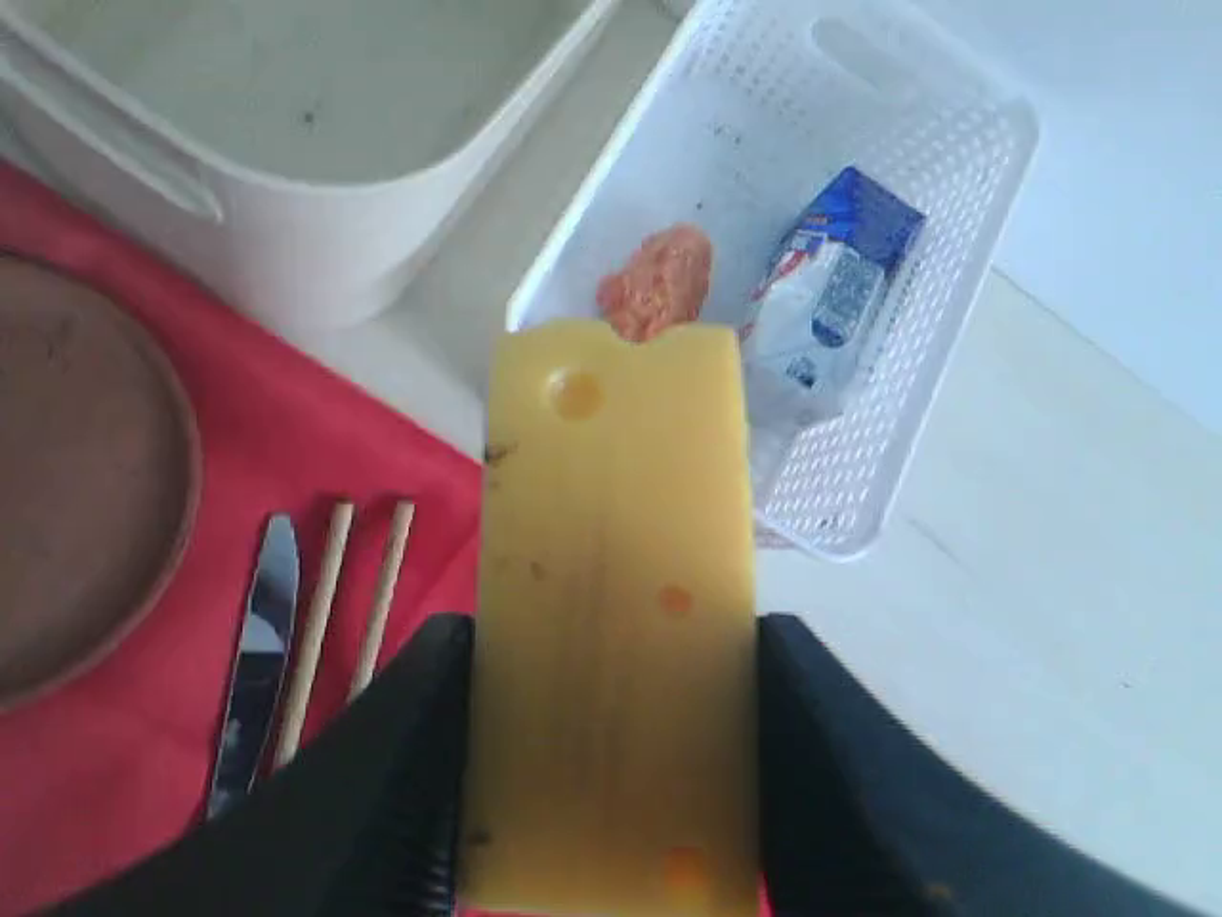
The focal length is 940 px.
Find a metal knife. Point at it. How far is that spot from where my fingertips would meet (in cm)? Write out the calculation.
Where the fingertips would meet: pixel (618, 686), depth ≈ 12.0 cm
Metal knife: pixel (264, 644), depth ≈ 33.3 cm
Ahead = object depth − fingertip depth = 33.3 − 12.0 = 21.3 cm
Right of the fingertips ≈ -12.2 cm
Down from the fingertips ≈ 4.5 cm
Distance = √(ahead² + right² + down²) = √(21.3² + (-12.2)² + 4.5²) = 25.0 cm
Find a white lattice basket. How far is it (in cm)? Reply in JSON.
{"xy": [770, 94], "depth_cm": 43.8}
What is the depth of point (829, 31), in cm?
39.8
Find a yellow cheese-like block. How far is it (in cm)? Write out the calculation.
Location: (608, 801)
Edge pixels: (478, 618), (753, 618)
Size in pixels = 753 − 478 = 275 px
Physical size ≈ 3.1 cm
Distance from the camera = focal length × physical size ÷ size in pixels = 940 × 3.1 ÷ 275 = 10.6 cm
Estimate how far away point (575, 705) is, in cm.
10.1
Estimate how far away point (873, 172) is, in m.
0.45
